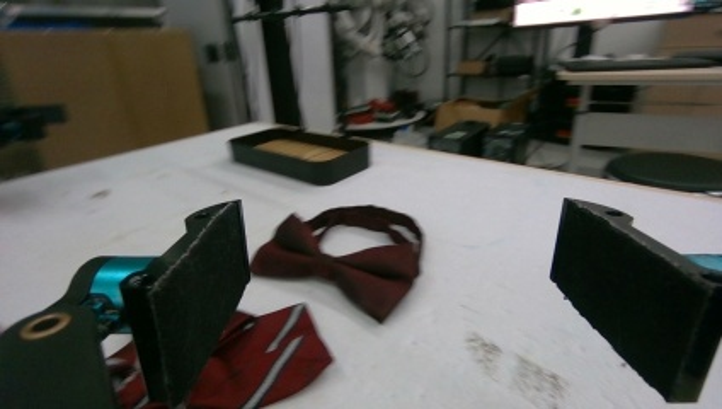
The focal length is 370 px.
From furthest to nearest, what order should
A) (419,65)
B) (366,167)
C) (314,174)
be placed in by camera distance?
(419,65) → (366,167) → (314,174)

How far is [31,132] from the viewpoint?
1.247 feet

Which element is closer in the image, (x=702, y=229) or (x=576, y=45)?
(x=702, y=229)

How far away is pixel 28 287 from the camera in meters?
0.275

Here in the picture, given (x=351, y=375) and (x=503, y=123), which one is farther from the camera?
(x=503, y=123)

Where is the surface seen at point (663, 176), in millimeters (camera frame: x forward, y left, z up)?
(959, -789, 71)

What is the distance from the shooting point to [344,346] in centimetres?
20.4

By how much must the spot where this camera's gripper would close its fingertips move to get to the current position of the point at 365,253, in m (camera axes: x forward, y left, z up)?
(0.137, 0.006, -0.027)

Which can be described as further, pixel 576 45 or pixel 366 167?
pixel 576 45

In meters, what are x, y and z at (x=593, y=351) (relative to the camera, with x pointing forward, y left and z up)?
(0.191, -0.121, -0.077)

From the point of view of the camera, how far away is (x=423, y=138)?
2.900 metres

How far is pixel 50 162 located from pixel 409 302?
2.023 metres

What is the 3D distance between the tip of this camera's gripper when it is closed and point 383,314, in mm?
120

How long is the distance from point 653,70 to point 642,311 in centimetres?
151.9

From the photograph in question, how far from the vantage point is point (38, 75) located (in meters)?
1.541

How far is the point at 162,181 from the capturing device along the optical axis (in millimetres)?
473

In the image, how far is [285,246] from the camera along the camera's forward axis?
27.8 centimetres

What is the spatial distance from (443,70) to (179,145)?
3068 millimetres

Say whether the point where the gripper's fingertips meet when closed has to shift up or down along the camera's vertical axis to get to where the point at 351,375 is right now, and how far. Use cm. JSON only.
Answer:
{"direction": "down", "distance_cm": 8.0}

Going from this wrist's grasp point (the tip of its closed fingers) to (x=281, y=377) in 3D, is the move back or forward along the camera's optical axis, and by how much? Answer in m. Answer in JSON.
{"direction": "forward", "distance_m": 0.070}

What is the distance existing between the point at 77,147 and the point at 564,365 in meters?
2.100

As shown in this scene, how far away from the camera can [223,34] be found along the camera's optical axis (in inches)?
83.12

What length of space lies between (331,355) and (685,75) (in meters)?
1.425

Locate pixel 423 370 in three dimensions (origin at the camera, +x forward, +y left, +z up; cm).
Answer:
(18.7, -3.1, -8.4)

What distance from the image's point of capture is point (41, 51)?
1524mm

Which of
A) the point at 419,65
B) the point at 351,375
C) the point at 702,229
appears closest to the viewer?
the point at 351,375

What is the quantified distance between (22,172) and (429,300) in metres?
2.453
